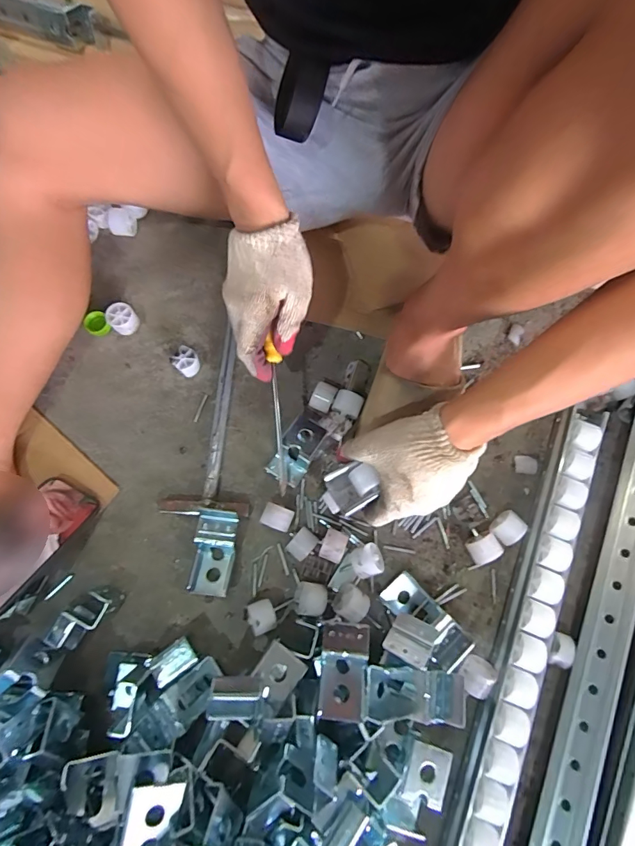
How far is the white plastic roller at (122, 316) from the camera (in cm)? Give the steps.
Opposite edges: (110, 304), (133, 334)
Actual size ≈ 4.9 cm
Size in pixels = √((133 − 110)² + (334 − 304)²) = 38 px
Focal length ≈ 420 px
Depth = focal length × actual size / size in pixels = 420 × 4.9 / 38 = 54.2 cm
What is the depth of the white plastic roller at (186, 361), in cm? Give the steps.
Opposite edges: (175, 352), (198, 372)
Actual size ≈ 4.0 cm
Size in pixels = √((198 − 175)² + (372 − 352)²) = 30 px
Depth = focal length × actual size / size in pixels = 420 × 4.0 / 30 = 56.0 cm
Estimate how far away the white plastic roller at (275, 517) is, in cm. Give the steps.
Opposite edges: (262, 511), (291, 523)
Actual size ≈ 3.7 cm
Size in pixels = √((291 − 262)² + (523 − 511)²) = 31 px
Depth = focal length × actual size / size in pixels = 420 × 3.7 / 31 = 50.1 cm
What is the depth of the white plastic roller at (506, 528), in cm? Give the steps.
Opposite edges: (496, 516), (520, 540)
Actual size ≈ 4.0 cm
Size in pixels = √((520 − 496)² + (540 − 516)²) = 34 px
Depth = focal length × actual size / size in pixels = 420 × 4.0 / 34 = 49.4 cm
